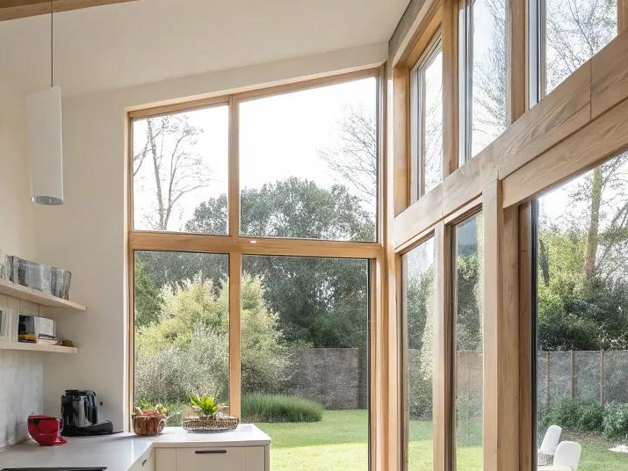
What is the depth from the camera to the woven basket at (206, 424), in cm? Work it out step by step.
Edge pixels: (181, 423), (239, 422)
Actual size across the view ≈ 36.0 cm
Apparent size = √((239 - 181)² + (423 - 422)²) = 58 px
Focal length ≈ 810 px
Depth = focal length × actual size / apparent size = 810 × 36.0 / 58 = 502.8 cm
